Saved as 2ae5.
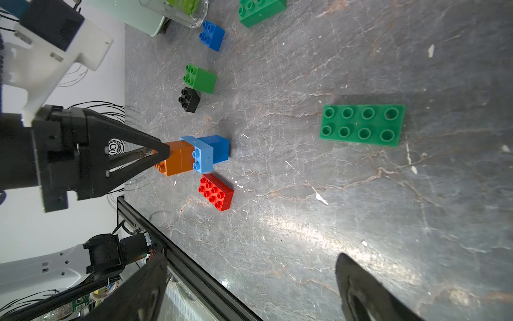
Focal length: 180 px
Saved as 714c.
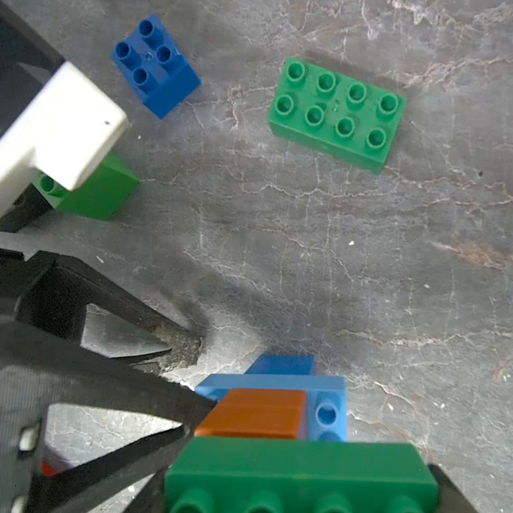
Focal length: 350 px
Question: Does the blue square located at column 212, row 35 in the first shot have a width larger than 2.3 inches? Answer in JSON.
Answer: {"result": false}

